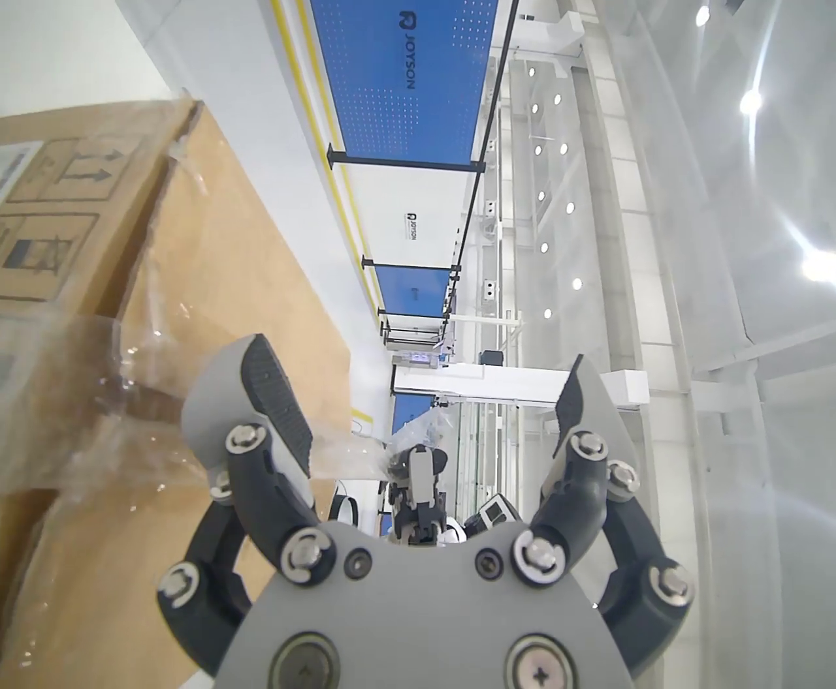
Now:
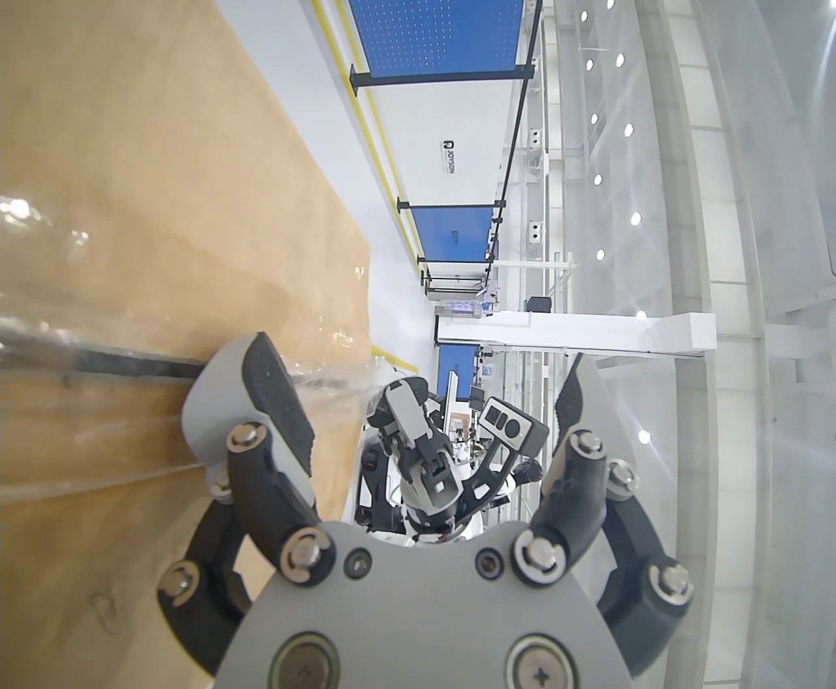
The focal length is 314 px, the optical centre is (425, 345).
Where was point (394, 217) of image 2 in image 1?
[358, 273]
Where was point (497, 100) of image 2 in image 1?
[454, 184]
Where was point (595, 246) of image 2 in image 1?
[543, 305]
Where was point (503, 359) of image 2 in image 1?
[459, 409]
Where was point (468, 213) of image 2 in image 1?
[427, 274]
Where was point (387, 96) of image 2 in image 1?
[359, 173]
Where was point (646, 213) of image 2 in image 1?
[585, 279]
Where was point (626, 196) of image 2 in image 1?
[568, 264]
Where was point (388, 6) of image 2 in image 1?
[365, 102]
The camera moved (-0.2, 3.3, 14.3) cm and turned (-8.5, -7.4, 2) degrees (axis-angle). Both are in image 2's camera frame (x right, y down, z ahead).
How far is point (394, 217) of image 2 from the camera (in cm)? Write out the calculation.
Same point in image 1: (358, 273)
Lens distortion: small
Without the rotation = (358, 273) rotated by (8.5, 7.4, -2) degrees = (394, 226)
Disparity in y = 226 - 217 = 9 px, too small to triangulate
Depth by eye ~ 340.3 cm
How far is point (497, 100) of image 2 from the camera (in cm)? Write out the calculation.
Same point in image 1: (454, 184)
Lens distortion: too large to triangulate
Depth by eye ~ 212.4 cm
